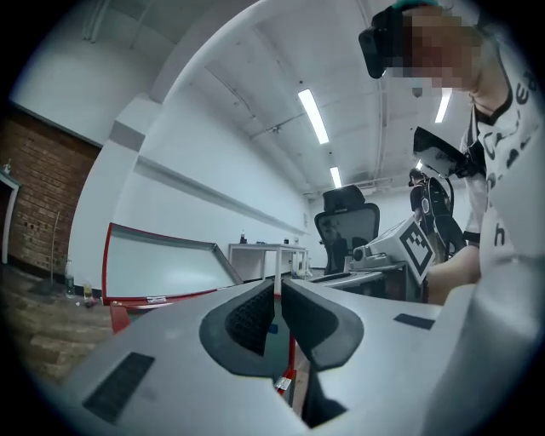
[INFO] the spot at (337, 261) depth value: 3.2 ft
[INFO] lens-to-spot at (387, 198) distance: 13.1 ft
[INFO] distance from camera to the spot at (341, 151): 10.5 ft
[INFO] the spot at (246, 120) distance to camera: 7.3 ft
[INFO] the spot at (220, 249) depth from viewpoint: 6.3 ft
